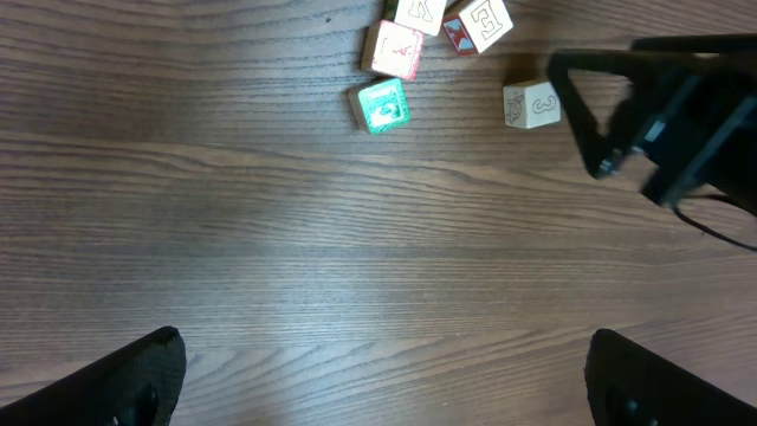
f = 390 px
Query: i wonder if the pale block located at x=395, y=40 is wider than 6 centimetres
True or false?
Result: false
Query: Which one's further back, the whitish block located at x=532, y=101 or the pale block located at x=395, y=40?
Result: The whitish block is farther.
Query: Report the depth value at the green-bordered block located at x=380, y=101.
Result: 24.5 centimetres.
